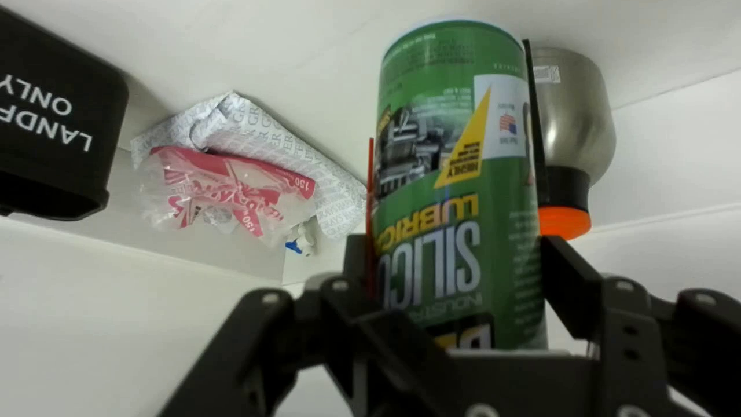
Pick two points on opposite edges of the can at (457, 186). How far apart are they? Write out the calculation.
Real size ≈ 5.8 cm
Opposite edges: (374, 192), (534, 181)
Size in pixels = √((534 - 374)² + (192 - 181)²) = 160 px
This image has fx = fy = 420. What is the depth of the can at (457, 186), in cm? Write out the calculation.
Distance = focal length · real size / size in pixels = 420 · 5.8 / 160 = 15.2 cm
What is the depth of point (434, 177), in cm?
14.3
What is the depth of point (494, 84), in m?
0.156
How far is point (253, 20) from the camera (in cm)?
41.4
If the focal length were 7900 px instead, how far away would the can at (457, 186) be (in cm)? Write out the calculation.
Distance = focal length · real size / size in pixels = 7900 · 5.8 / 160 = 286.4 cm
